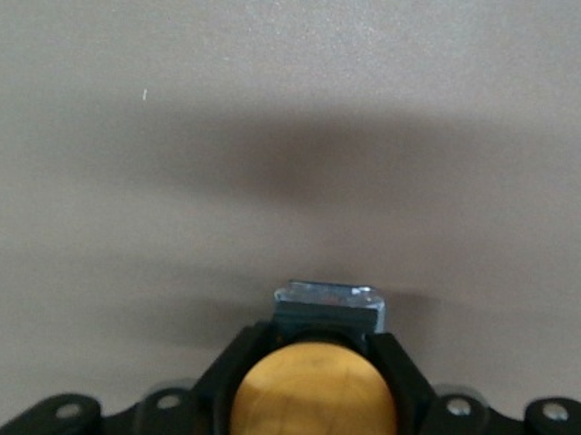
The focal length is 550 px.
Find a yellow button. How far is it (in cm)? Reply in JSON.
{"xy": [313, 427], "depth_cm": 11.9}
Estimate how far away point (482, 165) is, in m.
0.194
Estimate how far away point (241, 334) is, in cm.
14.6
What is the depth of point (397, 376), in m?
0.126
